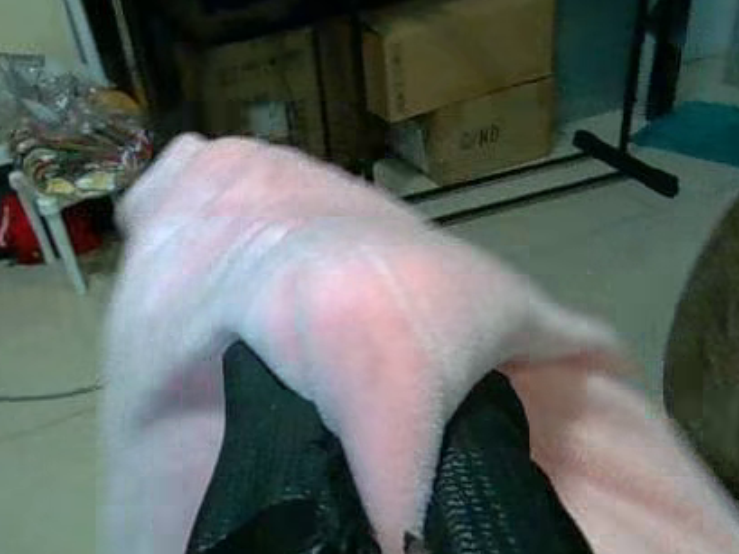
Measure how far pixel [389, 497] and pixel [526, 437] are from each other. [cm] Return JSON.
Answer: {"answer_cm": 1.8}
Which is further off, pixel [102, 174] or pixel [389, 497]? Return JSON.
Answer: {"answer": "pixel [102, 174]"}
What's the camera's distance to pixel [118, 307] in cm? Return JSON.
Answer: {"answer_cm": 15.5}
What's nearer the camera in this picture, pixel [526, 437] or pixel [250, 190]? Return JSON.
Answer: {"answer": "pixel [526, 437]"}
